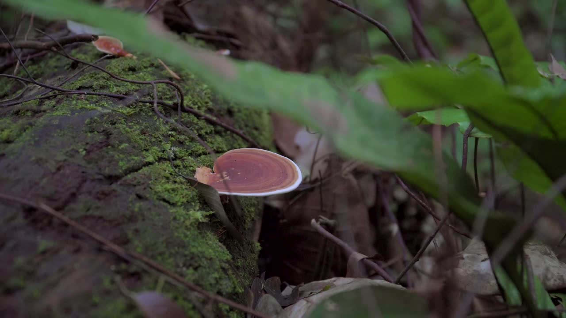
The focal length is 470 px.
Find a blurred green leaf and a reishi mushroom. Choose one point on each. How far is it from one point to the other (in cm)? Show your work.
Blurred green leaf: pixel (447, 120), depth: about 35.2 cm
Reishi mushroom: pixel (251, 173), depth: about 33.2 cm
Gap in the image plane: about 15.0 cm
Depth gap = 35.2 - 33.2 = 2.0 cm
Straight-line distance = sqrt(gap in the image plane^2 + depth gap^2) = sqrt(15.0^2 + 2.0^2) = 15.1 cm
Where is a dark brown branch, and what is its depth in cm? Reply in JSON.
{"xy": [349, 250], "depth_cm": 35.5}
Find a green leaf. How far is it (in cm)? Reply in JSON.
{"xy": [212, 202], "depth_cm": 33.0}
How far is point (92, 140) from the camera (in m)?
0.328
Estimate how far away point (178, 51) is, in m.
0.215
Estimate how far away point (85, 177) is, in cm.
30.2
